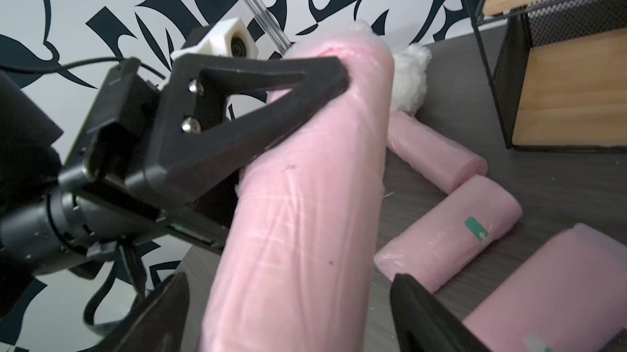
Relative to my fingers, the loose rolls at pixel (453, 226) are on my right.
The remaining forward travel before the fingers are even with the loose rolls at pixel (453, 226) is 11.9 cm.
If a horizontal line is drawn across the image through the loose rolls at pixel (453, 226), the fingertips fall below it.
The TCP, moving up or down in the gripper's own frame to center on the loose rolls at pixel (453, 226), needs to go 8.5 cm down.
